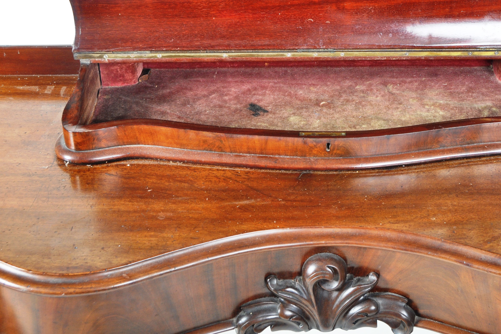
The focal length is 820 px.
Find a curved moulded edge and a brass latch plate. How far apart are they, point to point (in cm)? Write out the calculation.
Curved moulded edge: at (319, 163), depth ≈ 105.6 cm
Brass latch plate: at (321, 133), depth ≈ 105.6 cm
Offset in the image plane ≈ 3.9 cm
Depth offset = 105.6 - 105.6 = 0.0 cm
Straight-line distance = sqrt(offset in the image plane^2 + depth offset^2) = sqrt(3.9^2 + 0.0^2) = 3.9 cm
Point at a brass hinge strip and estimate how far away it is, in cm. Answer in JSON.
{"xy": [326, 52], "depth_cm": 109.1}
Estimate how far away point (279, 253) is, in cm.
95.9
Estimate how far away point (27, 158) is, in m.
1.08
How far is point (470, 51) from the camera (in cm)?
109.9
